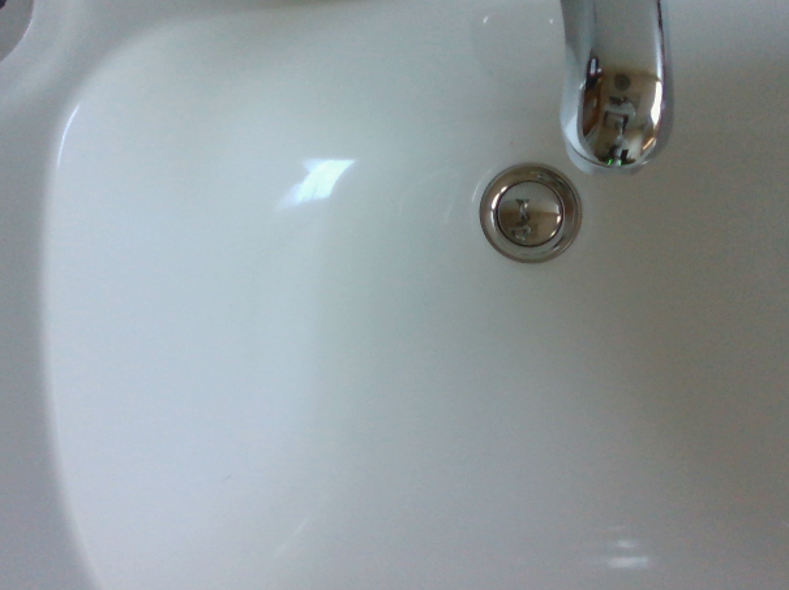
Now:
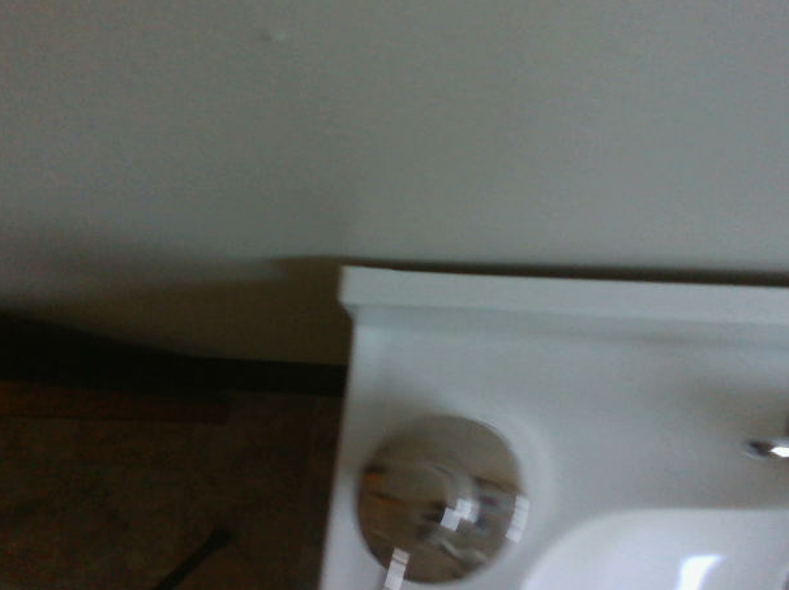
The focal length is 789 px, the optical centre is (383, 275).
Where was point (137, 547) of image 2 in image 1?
out of view
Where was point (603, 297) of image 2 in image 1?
out of view
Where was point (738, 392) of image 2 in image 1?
out of view
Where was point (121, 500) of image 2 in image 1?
out of view
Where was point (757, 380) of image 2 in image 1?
out of view
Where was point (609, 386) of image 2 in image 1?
out of view
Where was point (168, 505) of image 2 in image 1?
out of view
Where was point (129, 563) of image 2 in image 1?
out of view
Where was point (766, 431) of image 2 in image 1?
out of view
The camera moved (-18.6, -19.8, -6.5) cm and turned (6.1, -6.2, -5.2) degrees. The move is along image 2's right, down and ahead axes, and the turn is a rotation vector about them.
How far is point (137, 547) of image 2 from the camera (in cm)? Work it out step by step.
Same point in image 1: out of view, so can't triangulate
Depth by eye ~ 133.7 cm
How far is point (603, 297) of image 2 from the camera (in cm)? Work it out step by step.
Same point in image 1: out of view, so can't triangulate
Depth by eye ~ 36.7 cm
